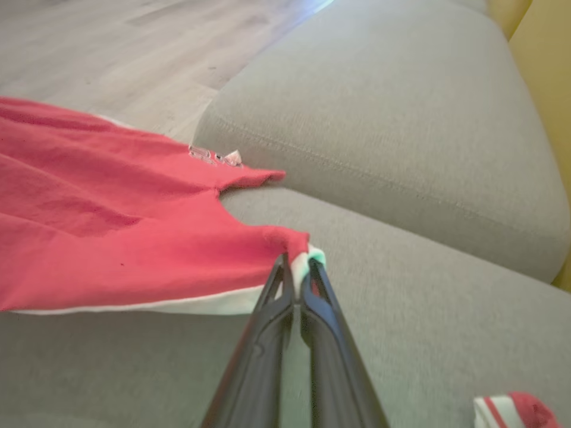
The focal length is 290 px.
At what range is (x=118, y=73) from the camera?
3.646ft

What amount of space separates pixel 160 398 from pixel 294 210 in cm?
17.3

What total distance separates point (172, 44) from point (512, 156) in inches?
54.74

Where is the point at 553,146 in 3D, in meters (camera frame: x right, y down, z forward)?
(0.491, -0.125, 0.519)

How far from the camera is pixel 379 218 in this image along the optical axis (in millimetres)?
375

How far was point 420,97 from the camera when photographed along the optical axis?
1.495ft

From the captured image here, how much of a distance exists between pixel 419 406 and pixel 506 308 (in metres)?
0.126

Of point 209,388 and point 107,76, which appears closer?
point 209,388

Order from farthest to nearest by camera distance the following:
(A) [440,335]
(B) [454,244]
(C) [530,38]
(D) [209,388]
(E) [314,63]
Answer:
(C) [530,38], (E) [314,63], (B) [454,244], (A) [440,335], (D) [209,388]

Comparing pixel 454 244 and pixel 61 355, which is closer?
pixel 61 355

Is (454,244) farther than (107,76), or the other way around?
(107,76)

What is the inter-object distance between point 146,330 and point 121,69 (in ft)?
4.140

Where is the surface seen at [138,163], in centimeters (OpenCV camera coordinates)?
(-11.9, -4.1, 24.5)

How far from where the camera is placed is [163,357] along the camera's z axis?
0.512 ft

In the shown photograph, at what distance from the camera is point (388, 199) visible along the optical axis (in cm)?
37.0

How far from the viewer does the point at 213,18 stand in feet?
5.221

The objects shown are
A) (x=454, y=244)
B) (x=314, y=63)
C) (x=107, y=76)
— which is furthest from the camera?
(x=107, y=76)

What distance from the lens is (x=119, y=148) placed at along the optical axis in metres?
0.260

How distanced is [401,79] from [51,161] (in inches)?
19.04

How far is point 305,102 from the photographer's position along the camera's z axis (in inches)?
16.49

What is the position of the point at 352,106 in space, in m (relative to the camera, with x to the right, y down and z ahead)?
(0.094, -0.150, 0.420)

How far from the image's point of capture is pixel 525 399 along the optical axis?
0.136 m

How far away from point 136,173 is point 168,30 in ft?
4.887
